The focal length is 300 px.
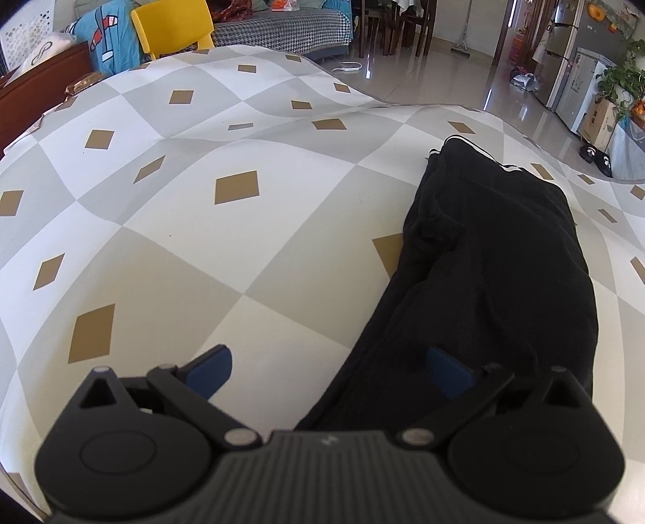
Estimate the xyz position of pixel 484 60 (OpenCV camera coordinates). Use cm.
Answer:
(227.1, -317.8, 307.9)

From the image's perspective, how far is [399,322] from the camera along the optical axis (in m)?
0.181

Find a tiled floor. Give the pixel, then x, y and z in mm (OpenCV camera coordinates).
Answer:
(443, 72), at (953, -1708, 1940)

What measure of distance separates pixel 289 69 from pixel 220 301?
0.695 metres

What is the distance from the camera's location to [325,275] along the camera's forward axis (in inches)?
8.72

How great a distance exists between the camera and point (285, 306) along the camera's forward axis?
0.667 ft

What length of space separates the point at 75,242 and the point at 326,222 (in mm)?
302

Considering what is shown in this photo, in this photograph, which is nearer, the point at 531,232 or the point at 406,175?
the point at 531,232

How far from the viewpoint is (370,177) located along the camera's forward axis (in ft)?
0.983

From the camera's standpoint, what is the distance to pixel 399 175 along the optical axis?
309mm

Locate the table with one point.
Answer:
[363, 102]

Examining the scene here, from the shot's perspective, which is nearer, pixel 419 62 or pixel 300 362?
pixel 300 362

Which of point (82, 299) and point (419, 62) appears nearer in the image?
point (82, 299)

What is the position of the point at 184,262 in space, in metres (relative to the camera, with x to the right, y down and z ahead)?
(-0.116, -0.012, 0.220)

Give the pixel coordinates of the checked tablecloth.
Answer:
(201,241)

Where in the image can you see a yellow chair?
(173,28)

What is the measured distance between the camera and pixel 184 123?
17.73 inches

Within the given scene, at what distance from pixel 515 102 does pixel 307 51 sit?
6.038ft

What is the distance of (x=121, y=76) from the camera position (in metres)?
0.407

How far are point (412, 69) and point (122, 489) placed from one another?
8.224ft

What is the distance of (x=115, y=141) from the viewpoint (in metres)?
0.370
